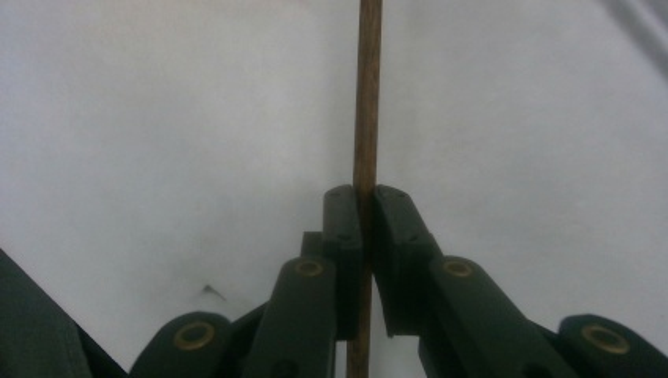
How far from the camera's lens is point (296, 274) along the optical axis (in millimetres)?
65

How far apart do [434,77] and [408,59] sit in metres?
0.012

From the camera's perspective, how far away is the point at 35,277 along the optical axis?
12.8 cm

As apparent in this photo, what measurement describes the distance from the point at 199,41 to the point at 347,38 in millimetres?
54

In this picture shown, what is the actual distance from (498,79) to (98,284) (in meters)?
0.168

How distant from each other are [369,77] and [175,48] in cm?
8.1

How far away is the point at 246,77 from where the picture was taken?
0.409 ft

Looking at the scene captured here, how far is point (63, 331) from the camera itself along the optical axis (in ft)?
0.422

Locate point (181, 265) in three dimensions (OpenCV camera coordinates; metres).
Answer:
(-0.057, 0.029, 0.128)

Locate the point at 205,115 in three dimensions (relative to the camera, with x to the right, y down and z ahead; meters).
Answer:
(-0.047, -0.027, 0.125)

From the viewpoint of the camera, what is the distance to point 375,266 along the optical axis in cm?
8.6

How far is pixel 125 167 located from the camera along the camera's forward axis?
0.413 ft

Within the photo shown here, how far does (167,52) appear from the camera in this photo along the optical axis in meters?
0.124

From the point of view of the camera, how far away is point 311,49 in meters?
0.124

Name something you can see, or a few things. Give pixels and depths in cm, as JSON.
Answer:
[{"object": "chopstick", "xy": [366, 95], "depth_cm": 8.4}]
